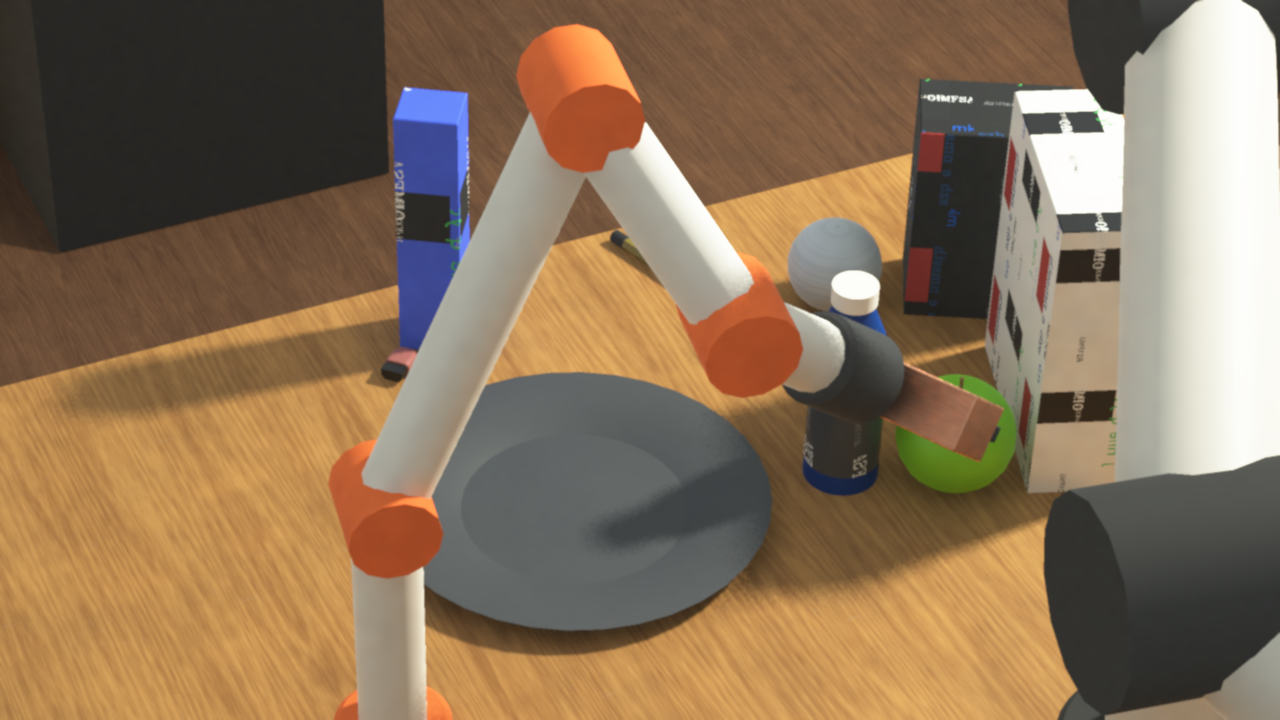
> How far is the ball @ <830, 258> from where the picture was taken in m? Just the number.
2.12
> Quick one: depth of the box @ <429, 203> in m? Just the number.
2.05
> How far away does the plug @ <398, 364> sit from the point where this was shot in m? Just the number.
2.09
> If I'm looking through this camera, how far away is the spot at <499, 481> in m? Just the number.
2.01
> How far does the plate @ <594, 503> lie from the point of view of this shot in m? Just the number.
1.99
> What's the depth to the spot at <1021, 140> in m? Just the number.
2.00
